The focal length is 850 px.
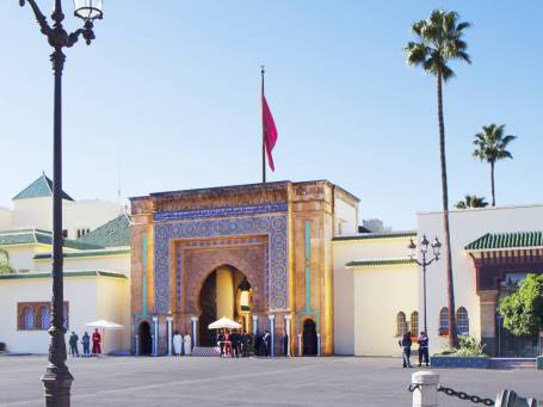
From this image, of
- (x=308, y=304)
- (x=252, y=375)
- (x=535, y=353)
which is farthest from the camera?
(x=308, y=304)

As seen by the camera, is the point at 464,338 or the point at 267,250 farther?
the point at 267,250

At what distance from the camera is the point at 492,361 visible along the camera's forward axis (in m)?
26.8

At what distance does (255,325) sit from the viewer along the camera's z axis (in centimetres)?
3678

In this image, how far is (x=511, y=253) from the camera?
3012 centimetres

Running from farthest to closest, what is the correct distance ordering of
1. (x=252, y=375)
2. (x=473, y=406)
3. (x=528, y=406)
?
(x=252, y=375)
(x=473, y=406)
(x=528, y=406)

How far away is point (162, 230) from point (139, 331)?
15.4 ft

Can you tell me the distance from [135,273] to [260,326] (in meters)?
6.66

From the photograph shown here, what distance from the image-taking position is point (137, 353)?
38.5 metres

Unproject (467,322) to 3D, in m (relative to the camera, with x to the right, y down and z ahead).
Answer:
(7.33, 4.47, 31.89)

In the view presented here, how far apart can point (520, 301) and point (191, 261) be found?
1671 cm

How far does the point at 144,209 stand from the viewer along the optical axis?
130 ft

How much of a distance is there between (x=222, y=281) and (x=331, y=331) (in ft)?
24.5

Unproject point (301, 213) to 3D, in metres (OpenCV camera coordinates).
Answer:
(1.27, 0.41, 36.22)

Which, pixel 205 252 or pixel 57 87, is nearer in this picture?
pixel 57 87

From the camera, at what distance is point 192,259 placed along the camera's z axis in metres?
38.8

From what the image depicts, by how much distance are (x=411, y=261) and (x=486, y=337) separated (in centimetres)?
487

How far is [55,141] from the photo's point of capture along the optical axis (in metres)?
10.1

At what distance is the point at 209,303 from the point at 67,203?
67.1ft

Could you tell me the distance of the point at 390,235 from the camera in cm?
3586

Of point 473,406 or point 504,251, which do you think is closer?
point 473,406

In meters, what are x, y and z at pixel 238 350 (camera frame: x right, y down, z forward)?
(-1.40, 6.17, 35.79)

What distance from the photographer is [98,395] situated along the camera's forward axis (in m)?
17.8
